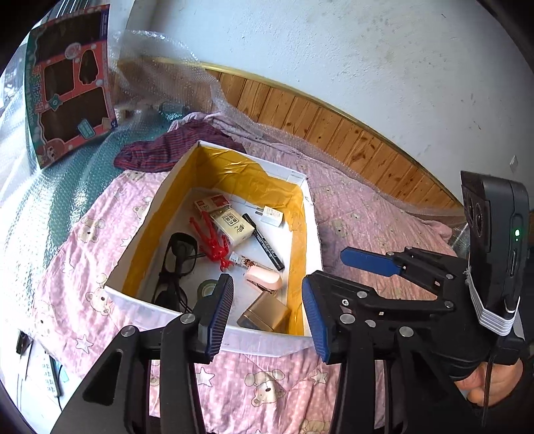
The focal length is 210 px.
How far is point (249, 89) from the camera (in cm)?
60.5
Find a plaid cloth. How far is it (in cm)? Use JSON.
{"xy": [160, 150], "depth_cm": 42.4}
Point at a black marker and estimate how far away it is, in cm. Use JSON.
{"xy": [263, 241], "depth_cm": 38.5}
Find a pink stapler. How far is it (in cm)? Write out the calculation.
Location: (263, 278)
Opposite edges: (245, 272), (282, 286)
Apparent span = sqrt((282 - 245)^2 + (286 - 272)^2) = 40 px
True span ≈ 6.2 cm
Depth = focal length * true span / apparent span = 210 * 6.2 / 40 = 32.5 cm
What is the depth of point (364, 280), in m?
0.427
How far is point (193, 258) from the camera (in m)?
0.314
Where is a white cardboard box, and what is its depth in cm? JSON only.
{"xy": [253, 344], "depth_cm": 19.4}
